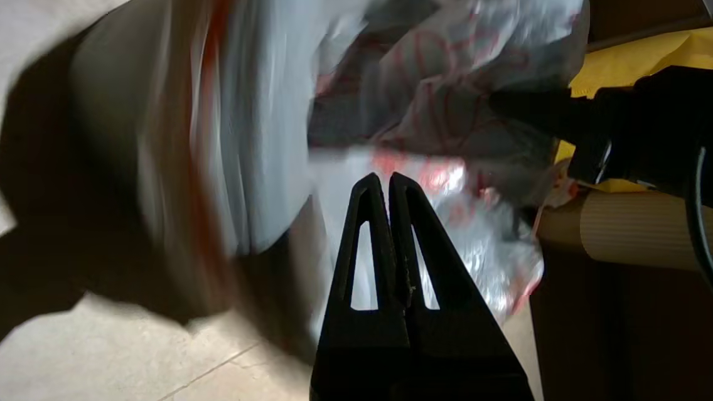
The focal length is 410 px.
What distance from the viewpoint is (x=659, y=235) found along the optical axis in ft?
1.957

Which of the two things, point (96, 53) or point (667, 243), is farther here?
point (667, 243)

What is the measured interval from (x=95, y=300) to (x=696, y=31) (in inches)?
28.74

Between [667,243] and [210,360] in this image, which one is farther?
[667,243]

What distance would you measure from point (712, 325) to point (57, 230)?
1100 mm

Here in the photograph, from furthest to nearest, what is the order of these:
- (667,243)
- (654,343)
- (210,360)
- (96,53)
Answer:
(654,343), (667,243), (210,360), (96,53)

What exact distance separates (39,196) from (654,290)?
109.1cm

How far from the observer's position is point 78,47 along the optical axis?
311mm

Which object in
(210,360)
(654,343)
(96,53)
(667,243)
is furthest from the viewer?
(654,343)

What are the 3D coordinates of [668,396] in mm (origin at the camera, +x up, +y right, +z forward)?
(-447, 707, 921)

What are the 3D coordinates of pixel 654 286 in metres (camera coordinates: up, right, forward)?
(-0.188, 0.652, 0.891)

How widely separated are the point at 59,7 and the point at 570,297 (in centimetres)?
98.6

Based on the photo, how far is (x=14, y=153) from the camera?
28.8 centimetres

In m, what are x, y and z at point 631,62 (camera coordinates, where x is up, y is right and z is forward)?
(0.189, 0.375, 0.560)

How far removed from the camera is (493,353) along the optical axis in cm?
7.2

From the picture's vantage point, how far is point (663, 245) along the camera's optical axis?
59.6 cm

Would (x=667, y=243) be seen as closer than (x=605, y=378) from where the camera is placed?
Yes

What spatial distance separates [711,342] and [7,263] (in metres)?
1.135

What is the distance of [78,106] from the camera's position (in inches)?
12.13

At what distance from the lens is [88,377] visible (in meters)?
0.325

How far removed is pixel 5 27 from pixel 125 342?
0.258m

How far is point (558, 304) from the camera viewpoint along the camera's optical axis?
859mm

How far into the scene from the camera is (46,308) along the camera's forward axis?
305 millimetres
